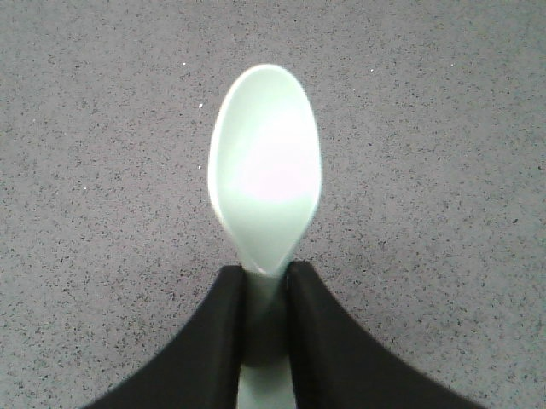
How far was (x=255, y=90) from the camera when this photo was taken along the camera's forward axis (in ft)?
0.37

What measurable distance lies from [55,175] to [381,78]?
0.36m

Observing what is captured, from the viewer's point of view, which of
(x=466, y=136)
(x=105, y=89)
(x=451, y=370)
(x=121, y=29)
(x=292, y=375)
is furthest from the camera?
(x=121, y=29)

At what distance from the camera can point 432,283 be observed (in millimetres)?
378

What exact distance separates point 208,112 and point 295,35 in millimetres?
149

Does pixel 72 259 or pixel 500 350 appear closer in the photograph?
pixel 500 350

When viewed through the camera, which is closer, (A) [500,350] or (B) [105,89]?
(A) [500,350]

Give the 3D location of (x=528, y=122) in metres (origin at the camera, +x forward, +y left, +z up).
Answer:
(0.450, -0.279, 0.068)

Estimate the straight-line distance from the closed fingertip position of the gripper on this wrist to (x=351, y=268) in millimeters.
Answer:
279

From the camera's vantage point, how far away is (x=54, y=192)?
0.42 metres

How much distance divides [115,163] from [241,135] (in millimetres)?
352

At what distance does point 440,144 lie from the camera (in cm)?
44.0

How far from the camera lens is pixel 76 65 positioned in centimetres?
48.9

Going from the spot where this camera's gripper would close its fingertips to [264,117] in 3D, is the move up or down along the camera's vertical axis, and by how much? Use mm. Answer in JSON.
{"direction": "up", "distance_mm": 49}

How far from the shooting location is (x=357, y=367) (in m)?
0.07

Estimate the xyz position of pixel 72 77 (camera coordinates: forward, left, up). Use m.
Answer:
(0.481, 0.217, 0.124)

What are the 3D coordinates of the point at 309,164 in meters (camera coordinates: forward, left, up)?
(0.121, -0.013, 0.006)

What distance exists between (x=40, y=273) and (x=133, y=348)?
0.371ft

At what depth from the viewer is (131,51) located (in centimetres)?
49.7

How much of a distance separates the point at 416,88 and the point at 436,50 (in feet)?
0.20

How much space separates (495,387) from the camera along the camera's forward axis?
34.1 centimetres

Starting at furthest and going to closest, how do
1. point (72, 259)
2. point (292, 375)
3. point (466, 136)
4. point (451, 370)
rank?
point (466, 136) → point (72, 259) → point (451, 370) → point (292, 375)

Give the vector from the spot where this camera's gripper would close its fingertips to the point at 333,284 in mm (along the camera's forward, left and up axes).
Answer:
(258, -61, -58)

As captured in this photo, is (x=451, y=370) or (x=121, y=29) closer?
(x=451, y=370)

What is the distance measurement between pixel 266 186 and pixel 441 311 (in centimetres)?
31.1

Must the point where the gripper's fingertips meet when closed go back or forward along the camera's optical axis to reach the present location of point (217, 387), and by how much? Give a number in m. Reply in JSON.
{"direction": "back", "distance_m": 0.056}

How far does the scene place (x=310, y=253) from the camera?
39.1 cm
